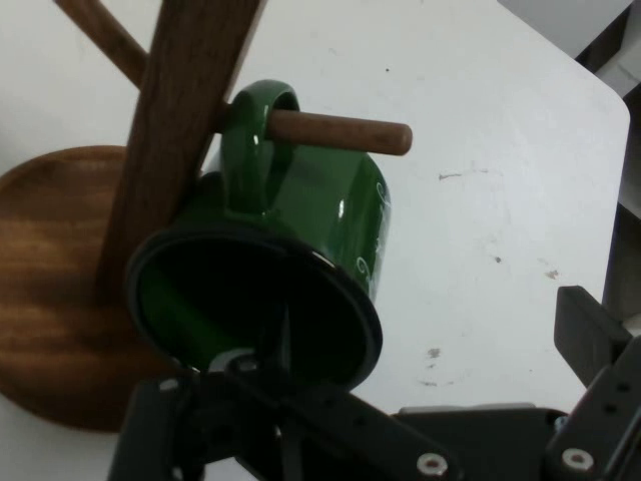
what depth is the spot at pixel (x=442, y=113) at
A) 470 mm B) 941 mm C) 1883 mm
A
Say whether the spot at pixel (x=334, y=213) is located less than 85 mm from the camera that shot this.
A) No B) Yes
A
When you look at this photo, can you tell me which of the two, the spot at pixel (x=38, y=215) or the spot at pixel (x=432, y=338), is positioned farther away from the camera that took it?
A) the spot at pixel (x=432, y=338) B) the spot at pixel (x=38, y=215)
A
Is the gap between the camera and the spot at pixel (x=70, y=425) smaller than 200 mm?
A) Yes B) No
B
